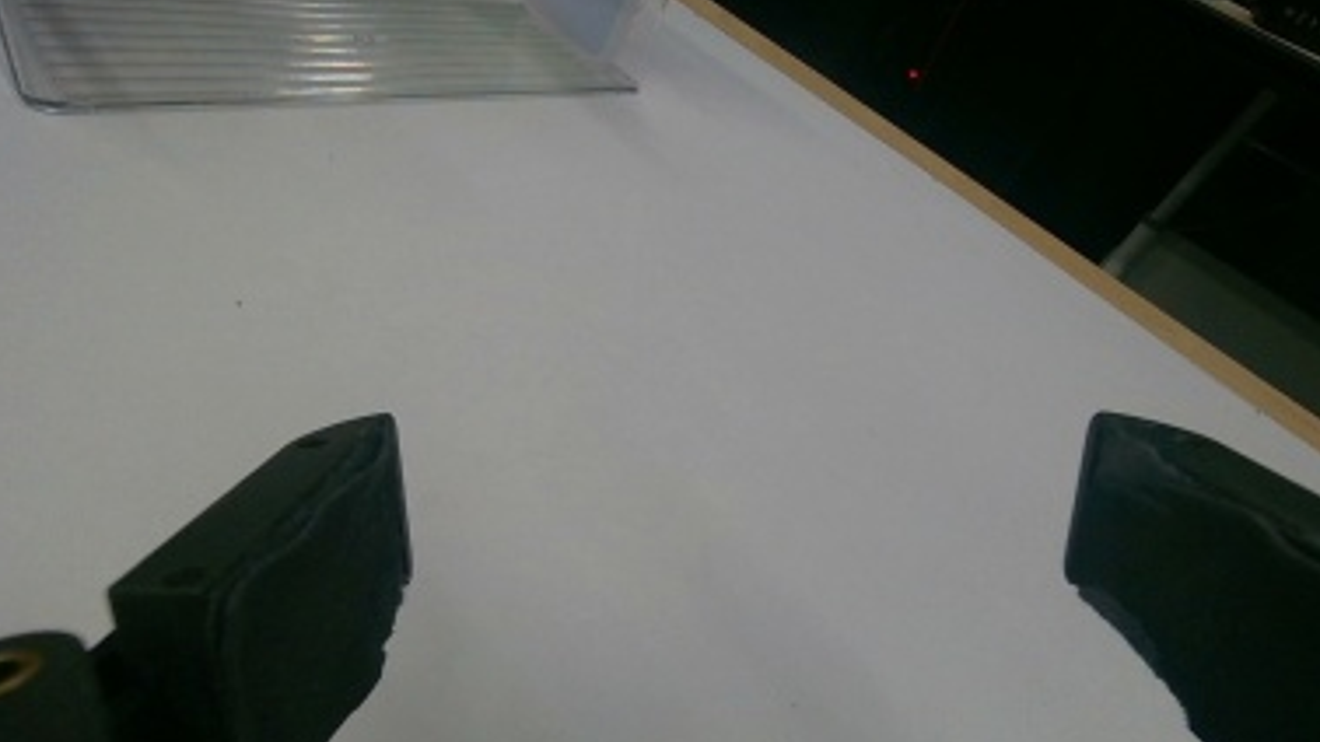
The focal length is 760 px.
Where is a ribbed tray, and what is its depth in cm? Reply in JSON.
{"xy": [120, 43], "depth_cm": 26.6}
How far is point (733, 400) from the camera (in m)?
0.240
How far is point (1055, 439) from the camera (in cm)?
28.5
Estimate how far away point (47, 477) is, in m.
0.154
